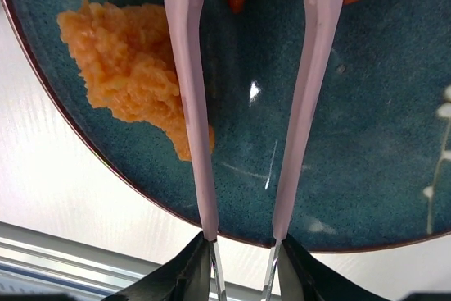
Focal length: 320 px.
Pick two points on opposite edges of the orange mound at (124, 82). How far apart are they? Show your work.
True size ≈ 2.9 cm
Opposite edges: (87, 89), (175, 73)
Size in the image = sqrt((175 - 87)^2 + (89 - 73)^2) = 89 px
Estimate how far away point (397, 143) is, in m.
0.14
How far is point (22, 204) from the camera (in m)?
0.23
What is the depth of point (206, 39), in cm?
12.1
